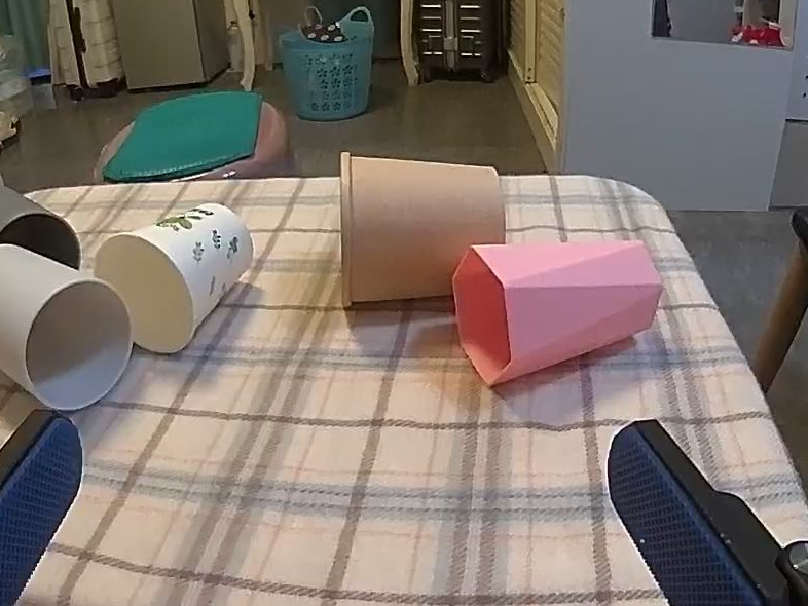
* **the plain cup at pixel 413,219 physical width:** 87 mm
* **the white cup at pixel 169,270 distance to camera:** 316 mm
